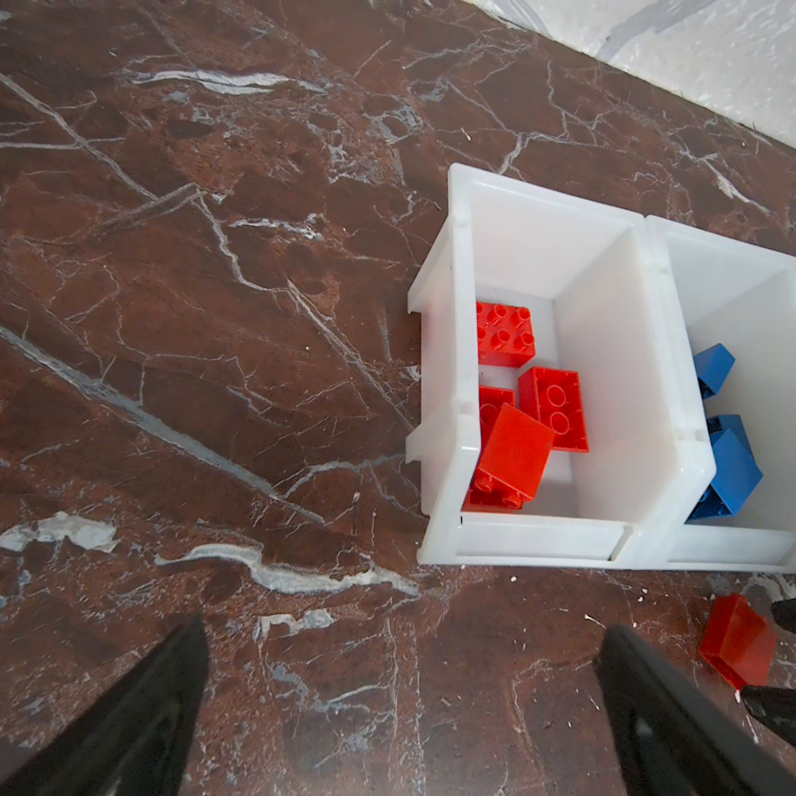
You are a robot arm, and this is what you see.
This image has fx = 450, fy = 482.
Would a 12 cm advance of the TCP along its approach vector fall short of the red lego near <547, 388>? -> Yes
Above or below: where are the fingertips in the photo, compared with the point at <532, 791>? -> Above
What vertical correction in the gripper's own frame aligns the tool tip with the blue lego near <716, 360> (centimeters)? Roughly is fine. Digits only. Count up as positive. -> -3
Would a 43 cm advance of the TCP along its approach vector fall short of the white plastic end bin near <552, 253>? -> No
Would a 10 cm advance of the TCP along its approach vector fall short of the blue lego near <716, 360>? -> Yes
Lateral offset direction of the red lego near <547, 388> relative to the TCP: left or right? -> right
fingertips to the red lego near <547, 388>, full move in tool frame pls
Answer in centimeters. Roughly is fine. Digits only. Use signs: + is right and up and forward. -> [9, -3, 18]
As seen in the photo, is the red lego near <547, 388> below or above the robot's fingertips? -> Above
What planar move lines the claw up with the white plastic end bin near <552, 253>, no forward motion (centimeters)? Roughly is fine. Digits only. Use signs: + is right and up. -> [9, 4]
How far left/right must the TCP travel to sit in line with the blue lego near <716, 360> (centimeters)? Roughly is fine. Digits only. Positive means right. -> 22
